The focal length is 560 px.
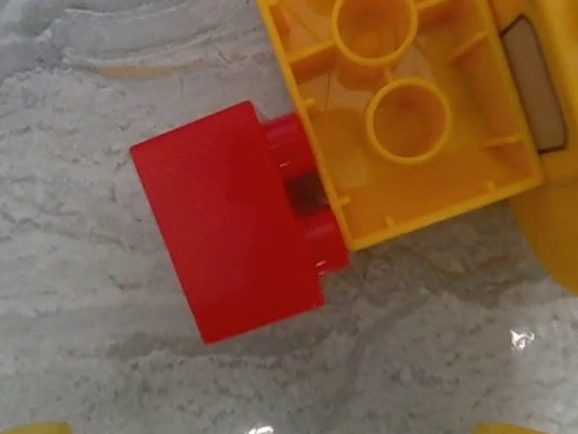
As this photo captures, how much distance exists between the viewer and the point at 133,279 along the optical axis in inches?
4.45

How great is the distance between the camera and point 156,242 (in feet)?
0.368

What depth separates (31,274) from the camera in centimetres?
11.4

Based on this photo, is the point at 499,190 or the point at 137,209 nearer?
the point at 499,190

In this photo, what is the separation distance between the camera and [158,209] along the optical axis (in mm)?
79

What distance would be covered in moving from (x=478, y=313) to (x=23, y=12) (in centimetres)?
10.8

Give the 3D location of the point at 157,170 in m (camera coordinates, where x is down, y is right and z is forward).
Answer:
(-0.007, -0.019, 0.079)

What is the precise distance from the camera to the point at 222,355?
0.372ft

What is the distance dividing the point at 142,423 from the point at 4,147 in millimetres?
65

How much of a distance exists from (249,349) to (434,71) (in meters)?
0.064

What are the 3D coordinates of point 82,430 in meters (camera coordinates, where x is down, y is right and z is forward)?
(0.047, -0.045, 0.117)

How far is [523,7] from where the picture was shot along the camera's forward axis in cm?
7.4

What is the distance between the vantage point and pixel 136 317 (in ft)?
0.373

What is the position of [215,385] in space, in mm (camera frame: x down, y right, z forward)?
(35, -15, 114)

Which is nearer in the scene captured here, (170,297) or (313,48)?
(313,48)

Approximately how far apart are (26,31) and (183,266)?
6.5 cm

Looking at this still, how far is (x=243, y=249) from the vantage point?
0.080 metres

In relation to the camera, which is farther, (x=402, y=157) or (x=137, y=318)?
(x=137, y=318)

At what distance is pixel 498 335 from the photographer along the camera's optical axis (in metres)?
0.110

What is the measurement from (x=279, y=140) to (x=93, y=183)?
0.049m

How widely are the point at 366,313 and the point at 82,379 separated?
0.062 m
